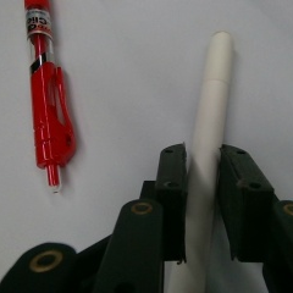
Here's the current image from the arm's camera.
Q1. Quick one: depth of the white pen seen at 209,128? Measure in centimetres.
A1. approx. 9.3 cm

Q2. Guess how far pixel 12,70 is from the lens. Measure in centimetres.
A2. approx. 14.1 cm

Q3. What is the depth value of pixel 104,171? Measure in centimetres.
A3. approx. 11.7 cm

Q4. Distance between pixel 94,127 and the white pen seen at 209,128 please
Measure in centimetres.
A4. approx. 5.6 cm

